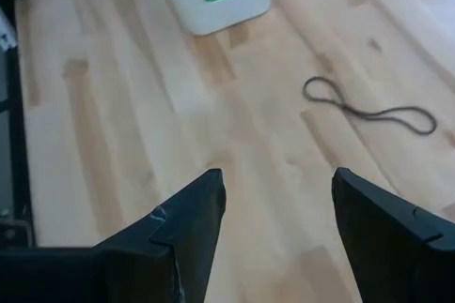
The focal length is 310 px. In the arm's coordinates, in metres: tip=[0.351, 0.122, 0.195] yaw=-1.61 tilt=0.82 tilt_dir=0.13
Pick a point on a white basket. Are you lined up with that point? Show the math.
White basket: at (206, 16)
Spot straight below the gripper: (302, 243)
Gap right in the image ≈ -0.104 m
Gap up in the image ≈ 0.273 m
Image right, in the arm's axes = (cos(yaw), sin(yaw)) = (cos(-1.61), sin(-1.61)) = (-0.039, -0.999)
Image up, in the arm's axes = (-sin(yaw), cos(yaw)) = (0.999, -0.039)
Move = gap right × image right + gap up × image up = -0.104 × (-0.039, -0.999) + 0.273 × (0.999, -0.039) = (0.277, 0.093) m
New position = tip + move = (0.351, 0.122) + (0.277, 0.093) = (0.628, 0.215) m
Distance to move = √(0.277² + 0.093²) = 0.292 m
Lined up (within 0.02 m)? 0.292 ≥ 0.02, so no
